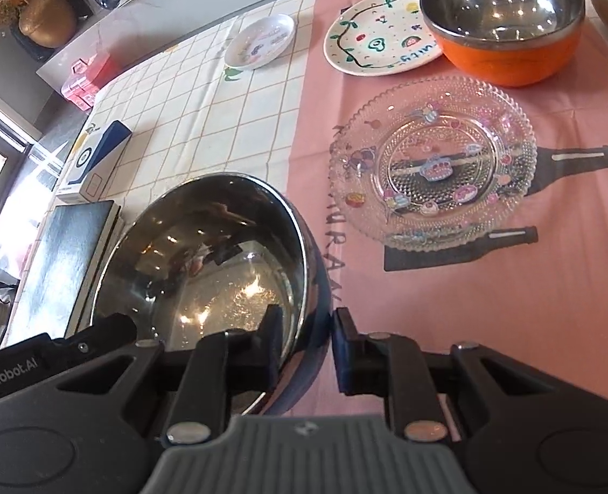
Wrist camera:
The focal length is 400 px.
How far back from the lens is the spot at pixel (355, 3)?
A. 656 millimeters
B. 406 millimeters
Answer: B. 406 millimeters
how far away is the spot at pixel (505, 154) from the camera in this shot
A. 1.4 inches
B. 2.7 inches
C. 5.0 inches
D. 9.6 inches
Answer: D. 9.6 inches
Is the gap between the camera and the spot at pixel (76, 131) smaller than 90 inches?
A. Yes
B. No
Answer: A. Yes
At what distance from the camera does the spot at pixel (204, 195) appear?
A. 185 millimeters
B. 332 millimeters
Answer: A. 185 millimeters
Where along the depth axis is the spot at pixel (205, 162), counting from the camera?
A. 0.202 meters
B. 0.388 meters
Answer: B. 0.388 meters
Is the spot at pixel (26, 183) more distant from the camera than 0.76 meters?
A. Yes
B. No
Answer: A. Yes
